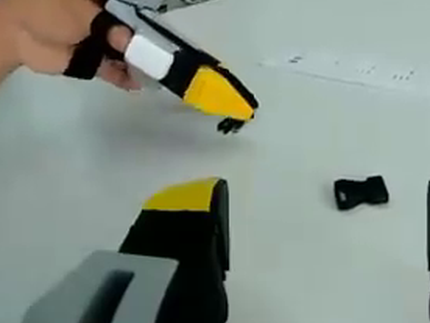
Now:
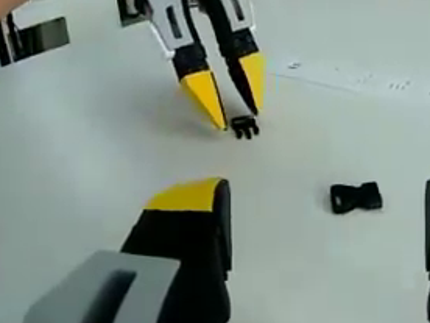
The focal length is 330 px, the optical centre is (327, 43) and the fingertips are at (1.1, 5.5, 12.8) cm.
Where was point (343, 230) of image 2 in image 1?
[347, 225]
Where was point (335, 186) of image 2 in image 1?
[339, 181]
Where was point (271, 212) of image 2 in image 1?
[273, 209]
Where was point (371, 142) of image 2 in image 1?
[376, 135]
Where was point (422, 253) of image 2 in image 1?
[425, 252]
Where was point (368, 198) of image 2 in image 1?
[373, 193]
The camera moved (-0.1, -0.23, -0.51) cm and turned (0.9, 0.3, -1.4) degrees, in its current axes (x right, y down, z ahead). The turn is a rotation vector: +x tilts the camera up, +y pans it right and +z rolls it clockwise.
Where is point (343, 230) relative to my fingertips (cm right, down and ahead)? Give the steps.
Match in image 1: (347, 225)
Lens distortion: too large to triangulate
Depth by eye ≈ 15.6 cm
Right of the camera ≈ 0.9 cm
Down from the camera ≈ 10.0 cm
From the fingertips = (right, down, depth) - fingertips = (0.9, 10.0, 15.6) - (1.1, 5.5, 12.8) = (-0.2, 4.5, 2.8) cm
Would the fingertips close on that exact spot? no
